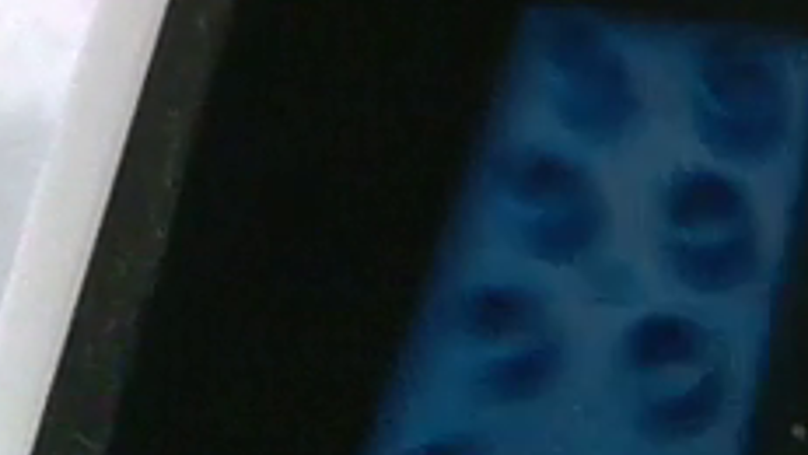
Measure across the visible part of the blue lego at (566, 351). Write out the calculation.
Real size ≈ 4.3 cm
Edge pixels: (418, 326), (756, 384)
Size in pixels = sqrt((756 - 418)^2 + (384 - 326)^2) = 343 px
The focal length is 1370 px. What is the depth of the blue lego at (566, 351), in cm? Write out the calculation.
Distance = focal length * real size / size in pixels = 1370 * 4.3 / 343 = 17.2 cm
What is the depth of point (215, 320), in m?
0.152
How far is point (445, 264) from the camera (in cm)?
18.0
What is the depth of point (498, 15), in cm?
19.8
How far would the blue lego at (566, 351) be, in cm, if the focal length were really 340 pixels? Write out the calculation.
Distance = focal length * real size / size in pixels = 340 * 4.3 / 343 = 4.3 cm
